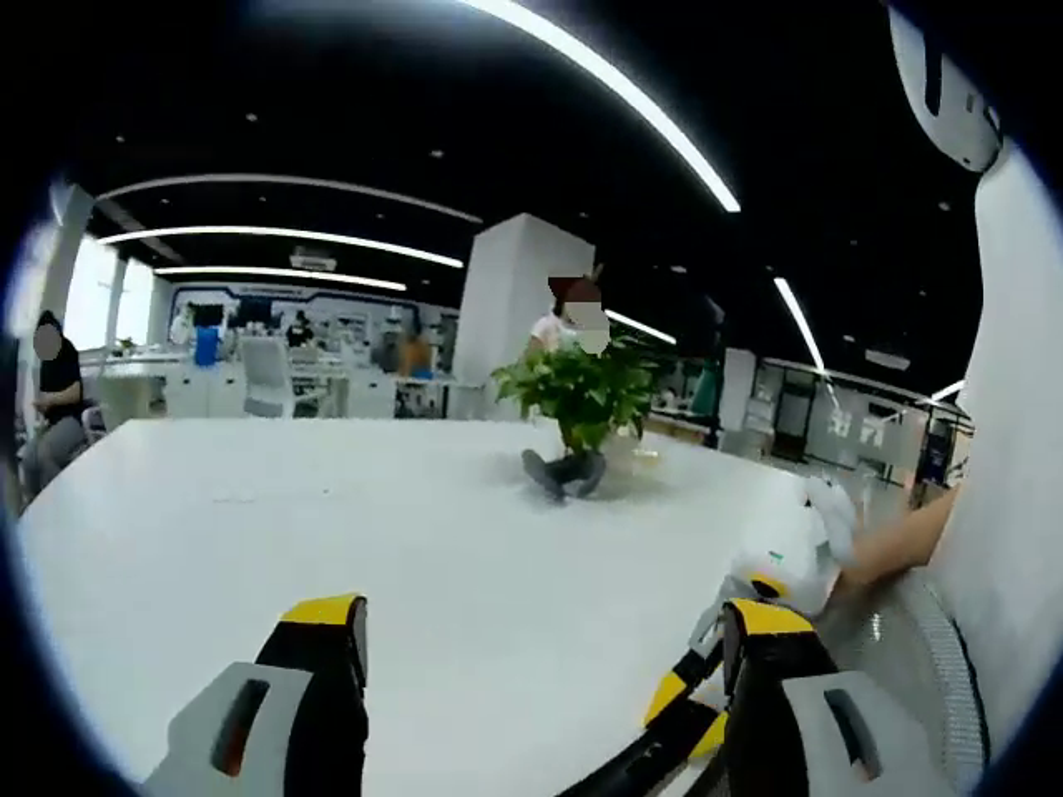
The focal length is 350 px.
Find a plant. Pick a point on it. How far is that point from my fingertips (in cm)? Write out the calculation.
Where the fingertips would meet: at (543, 564), depth ≈ 12.4 cm
Plant: at (595, 394), depth ≈ 67.0 cm
Forward = object depth − fingertip depth = 67.0 − 12.4 = 54.6 cm
Right of the fingertips ≈ 8.9 cm
Down from the fingertips ≈ -11.7 cm
Distance = √(forward² + right² + down²) = √(54.6² + 8.9² + (-11.7)²) = 56.5 cm
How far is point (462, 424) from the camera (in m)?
1.209
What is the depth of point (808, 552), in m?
0.152
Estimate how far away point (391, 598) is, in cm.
29.9
